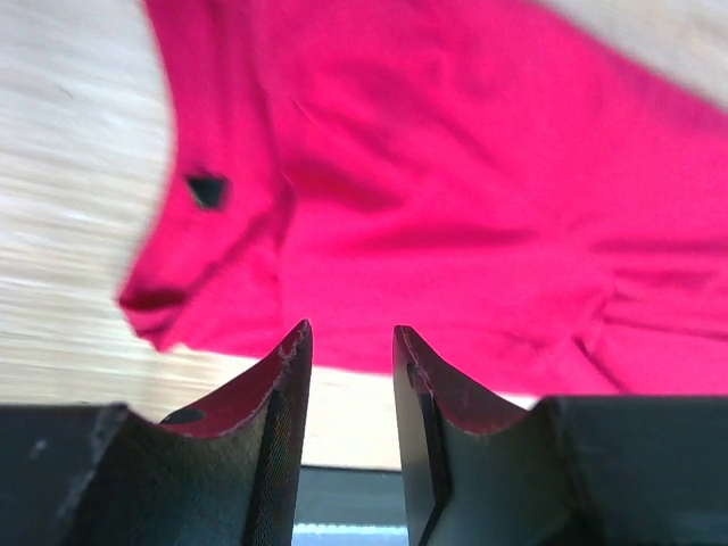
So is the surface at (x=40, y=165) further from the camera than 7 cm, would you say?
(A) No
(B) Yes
B
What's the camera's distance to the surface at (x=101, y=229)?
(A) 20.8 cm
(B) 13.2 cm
A
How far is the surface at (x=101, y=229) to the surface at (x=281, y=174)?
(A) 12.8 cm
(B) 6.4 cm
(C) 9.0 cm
C
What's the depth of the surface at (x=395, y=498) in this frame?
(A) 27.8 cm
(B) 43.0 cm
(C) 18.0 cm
B
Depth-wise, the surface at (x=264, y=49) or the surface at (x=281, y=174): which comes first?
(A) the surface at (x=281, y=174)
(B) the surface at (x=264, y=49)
B
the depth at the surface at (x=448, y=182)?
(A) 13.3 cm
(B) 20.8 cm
B
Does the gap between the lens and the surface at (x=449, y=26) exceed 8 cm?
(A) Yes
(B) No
A
